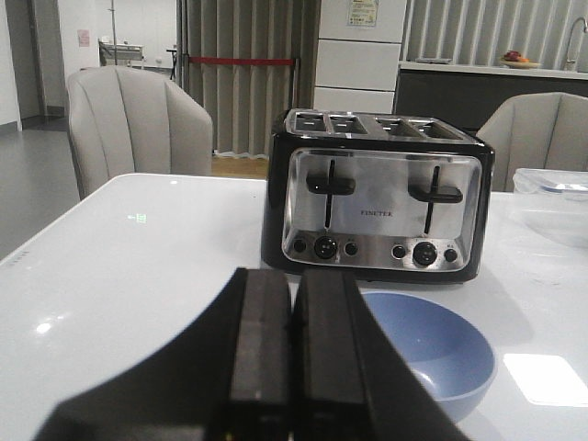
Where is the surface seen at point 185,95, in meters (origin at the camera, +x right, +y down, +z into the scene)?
(-0.399, -0.382, 1.644)

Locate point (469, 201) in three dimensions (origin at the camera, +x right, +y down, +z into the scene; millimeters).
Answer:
(194, 2, 503)

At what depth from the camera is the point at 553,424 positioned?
1.151 feet

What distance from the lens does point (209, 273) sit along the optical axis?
1.792 ft

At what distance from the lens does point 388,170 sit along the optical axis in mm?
495

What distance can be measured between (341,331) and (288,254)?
1.440 feet

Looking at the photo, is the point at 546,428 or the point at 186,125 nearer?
the point at 546,428

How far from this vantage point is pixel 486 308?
1.670 ft

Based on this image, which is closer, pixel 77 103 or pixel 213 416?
pixel 213 416

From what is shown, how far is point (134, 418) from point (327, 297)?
5.1 centimetres

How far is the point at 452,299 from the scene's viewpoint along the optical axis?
524 millimetres

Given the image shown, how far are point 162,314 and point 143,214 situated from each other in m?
0.30

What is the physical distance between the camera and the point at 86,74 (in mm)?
1406

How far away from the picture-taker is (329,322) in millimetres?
91

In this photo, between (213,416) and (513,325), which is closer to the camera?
(213,416)

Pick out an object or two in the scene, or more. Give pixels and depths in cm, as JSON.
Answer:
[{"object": "blue bowl", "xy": [441, 353], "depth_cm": 38.8}]

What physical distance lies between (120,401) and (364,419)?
0.117 feet

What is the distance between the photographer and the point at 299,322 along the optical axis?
0.314ft
